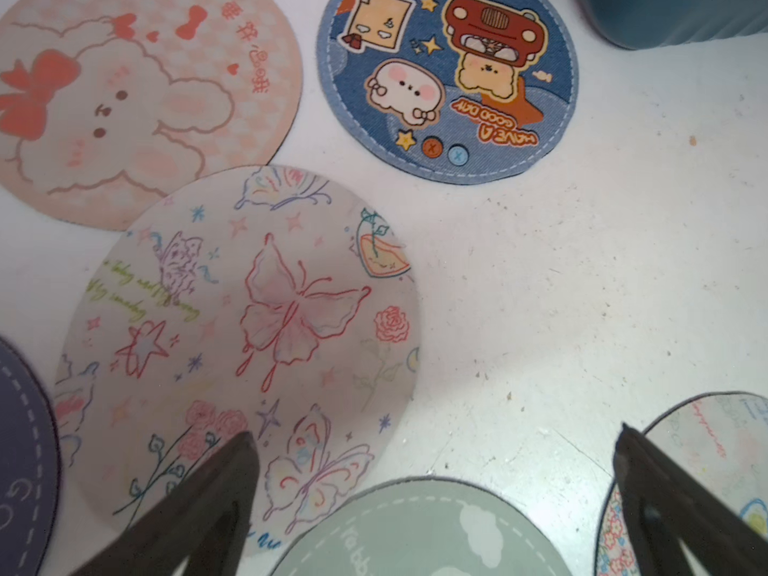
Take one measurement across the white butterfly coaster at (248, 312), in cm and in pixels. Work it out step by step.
Real size ≈ 17.4 cm
Opposite edges: (72, 323), (413, 387)
Apparent size = √((413 − 72)² + (387 − 323)²) = 347 px
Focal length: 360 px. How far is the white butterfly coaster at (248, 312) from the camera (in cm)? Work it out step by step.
Depth = focal length × real size ÷ apparent size = 360 × 17.4 ÷ 347 = 18.1 cm
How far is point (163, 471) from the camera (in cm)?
17.0
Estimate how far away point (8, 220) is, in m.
0.19
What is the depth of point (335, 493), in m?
0.18
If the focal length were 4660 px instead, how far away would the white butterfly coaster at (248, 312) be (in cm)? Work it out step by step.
Depth = focal length × real size ÷ apparent size = 4660 × 17.4 ÷ 347 = 233.7 cm
